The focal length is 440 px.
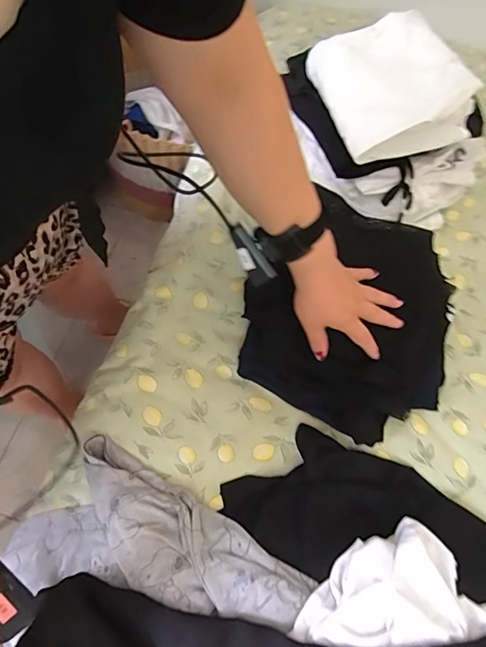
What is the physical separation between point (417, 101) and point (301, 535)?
579mm

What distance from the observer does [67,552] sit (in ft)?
1.653

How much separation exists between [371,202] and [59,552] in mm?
626

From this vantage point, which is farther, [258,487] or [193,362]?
[193,362]

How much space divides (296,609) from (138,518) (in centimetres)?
19.5

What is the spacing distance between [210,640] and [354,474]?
243mm

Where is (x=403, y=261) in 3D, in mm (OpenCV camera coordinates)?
(226, -88, 631)

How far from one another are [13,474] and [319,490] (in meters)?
0.794

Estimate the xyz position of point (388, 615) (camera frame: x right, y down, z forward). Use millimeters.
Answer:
(147, 295, 449)

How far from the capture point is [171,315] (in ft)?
2.077

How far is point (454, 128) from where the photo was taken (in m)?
0.622

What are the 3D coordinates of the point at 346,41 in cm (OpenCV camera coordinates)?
(15.1, -41.3, 65.2)

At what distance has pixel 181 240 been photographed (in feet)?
2.260

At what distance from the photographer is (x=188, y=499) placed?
0.528 m

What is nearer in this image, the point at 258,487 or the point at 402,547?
the point at 402,547

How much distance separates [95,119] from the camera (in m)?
0.302

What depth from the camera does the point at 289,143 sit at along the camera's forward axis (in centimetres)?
39.1

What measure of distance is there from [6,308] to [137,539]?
290mm

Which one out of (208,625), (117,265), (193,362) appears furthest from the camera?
(117,265)

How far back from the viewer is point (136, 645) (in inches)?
17.96

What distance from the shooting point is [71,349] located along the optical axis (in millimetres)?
1224

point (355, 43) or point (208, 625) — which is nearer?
point (208, 625)

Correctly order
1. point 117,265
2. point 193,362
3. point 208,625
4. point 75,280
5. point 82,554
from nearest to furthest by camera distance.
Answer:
1. point 208,625
2. point 82,554
3. point 193,362
4. point 75,280
5. point 117,265
